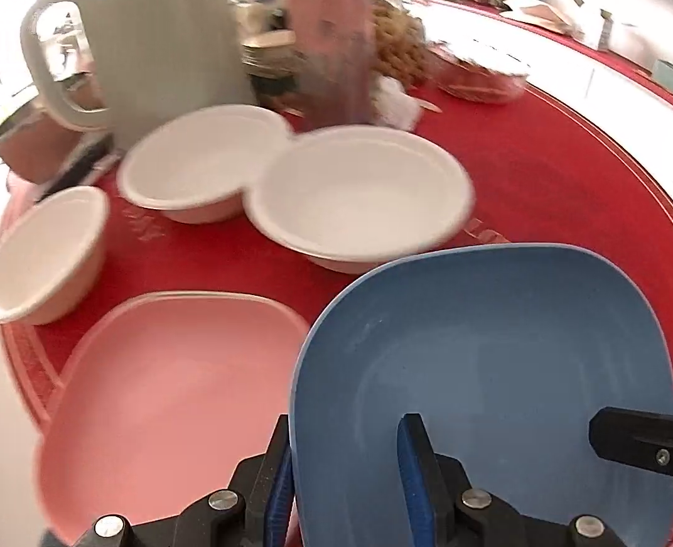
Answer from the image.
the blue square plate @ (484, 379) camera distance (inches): 5
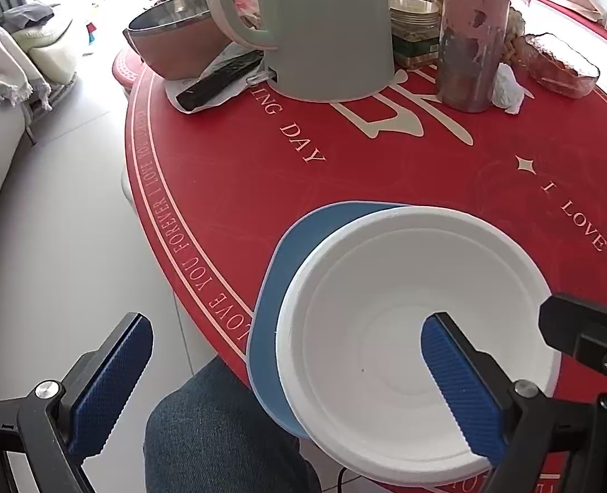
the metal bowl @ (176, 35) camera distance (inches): 13
